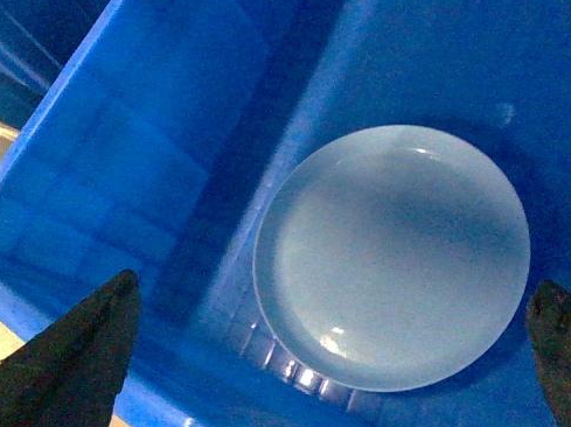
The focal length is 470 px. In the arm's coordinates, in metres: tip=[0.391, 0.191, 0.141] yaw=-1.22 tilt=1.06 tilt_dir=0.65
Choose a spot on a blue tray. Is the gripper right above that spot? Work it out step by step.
Blue tray: pixel (434, 44)
Going straight down, the gripper lands at: (480, 369)
Error right in the image ≈ 0.001 m
Error up in the image ≈ 0.267 m
Image right, in the arm's axes = (cos(yaw), sin(yaw)) = (cos(-1.22), sin(-1.22)) = (0.344, -0.939)
Image up, in the arm's axes = (-sin(yaw), cos(yaw)) = (0.939, 0.344)
Move = error right × image right + error up × image up = 0.001 × (0.344, -0.939) + 0.267 × (0.939, 0.344) = (0.251, 0.091) m
Target = tip + move = (0.391, 0.191) + (0.251, 0.091) = (0.642, 0.282) m
Length of the move = √(0.251² + 0.091²) = 0.267 m
Lined up (within 0.02 m)? 0.267 ≥ 0.02, so no
